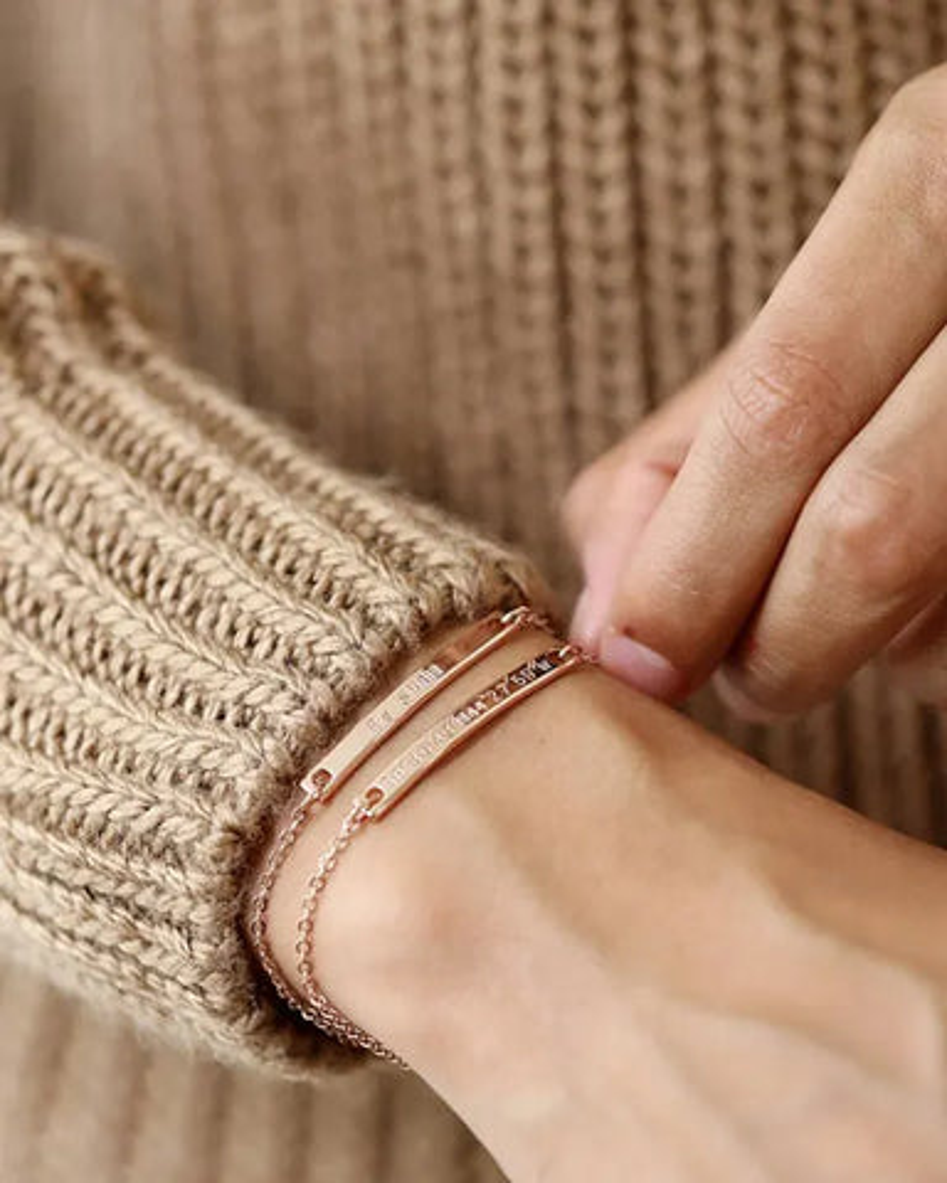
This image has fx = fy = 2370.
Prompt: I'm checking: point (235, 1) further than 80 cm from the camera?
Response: No.

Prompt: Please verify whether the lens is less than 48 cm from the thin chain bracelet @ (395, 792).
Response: Yes.

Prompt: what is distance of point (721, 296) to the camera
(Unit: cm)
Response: 34.4

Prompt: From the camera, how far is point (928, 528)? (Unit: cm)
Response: 26.8

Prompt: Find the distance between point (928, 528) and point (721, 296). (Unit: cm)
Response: 8.6

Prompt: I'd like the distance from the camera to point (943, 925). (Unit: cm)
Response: 25.6

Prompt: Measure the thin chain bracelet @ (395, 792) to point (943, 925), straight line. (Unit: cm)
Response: 6.3

